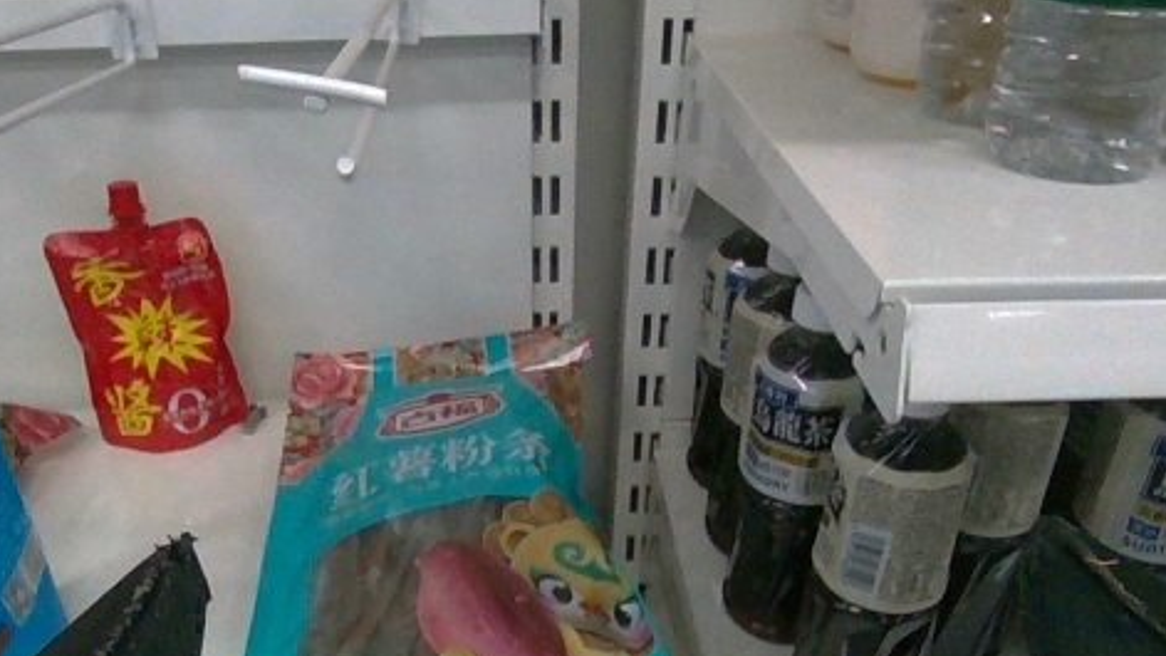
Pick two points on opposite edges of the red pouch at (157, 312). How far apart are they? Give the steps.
Physical span: about 9.4 cm
Edge pixels: (76, 338), (225, 291)
Apparent span = sqrt((225 - 76)^2 + (338 - 291)^2) = 156 px
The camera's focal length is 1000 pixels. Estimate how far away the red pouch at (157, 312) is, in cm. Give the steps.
Depth = focal length * physical span / apparent span = 1000 * 9.4 / 156 = 60.3 cm
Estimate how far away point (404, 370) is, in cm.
66.8
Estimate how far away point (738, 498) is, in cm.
55.6
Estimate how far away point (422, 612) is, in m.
0.45
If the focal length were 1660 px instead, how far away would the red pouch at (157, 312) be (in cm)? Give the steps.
Depth = focal length * physical span / apparent span = 1660 * 9.4 / 156 = 100.0 cm
